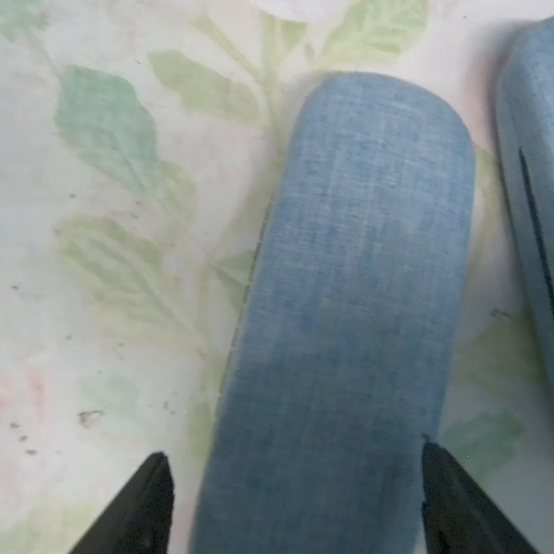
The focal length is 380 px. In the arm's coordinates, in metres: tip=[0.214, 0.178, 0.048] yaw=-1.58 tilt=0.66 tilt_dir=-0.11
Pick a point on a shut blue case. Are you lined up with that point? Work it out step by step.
Shut blue case: at (342, 277)
Spot straight below the gripper: (291, 455)
Gap right in the image ≈ 0.014 m
Gap up in the image ≈ 0.044 m
Image right, in the arm's axes = (cos(yaw), sin(yaw)) = (cos(-1.58), sin(-1.58)) = (-0.009, -1.000)
Image up, in the arm's axes = (-sin(yaw), cos(yaw)) = (1.000, -0.009)
Move = gap right * image right + gap up * image up = 0.014 * (-0.009, -1.000) + 0.044 * (1.000, -0.009) = (0.044, -0.014) m
Goal = tip + move = (0.214, 0.178) + (0.044, -0.014) = (0.258, 0.164) m
Distance to move = sqrt(0.044^2 + (-0.014)^2) = 0.046 m
Lined up (within 0.02 m)? 0.046 >= 0.02, so no
